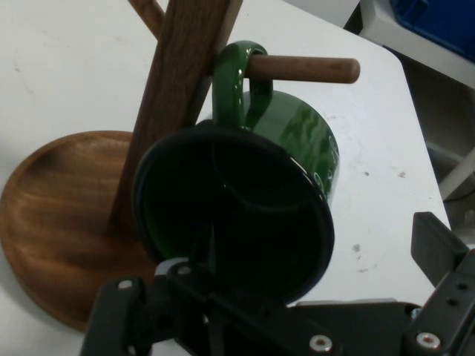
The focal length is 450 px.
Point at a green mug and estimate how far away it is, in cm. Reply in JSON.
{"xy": [233, 189], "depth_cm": 24.4}
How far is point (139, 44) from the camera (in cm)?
43.3
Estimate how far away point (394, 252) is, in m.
0.374
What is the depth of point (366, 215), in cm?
39.3
